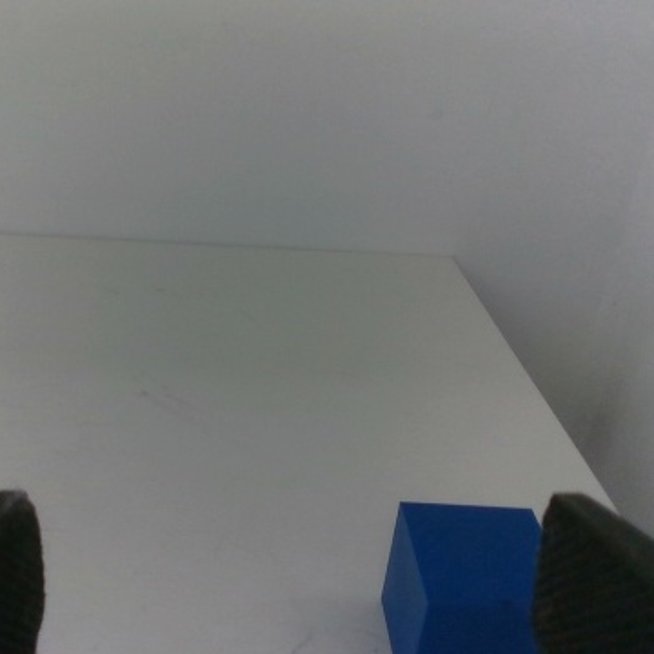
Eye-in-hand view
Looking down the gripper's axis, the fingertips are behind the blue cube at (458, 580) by 12.2 cm.
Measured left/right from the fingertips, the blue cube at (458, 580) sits 6.0 cm to the right.
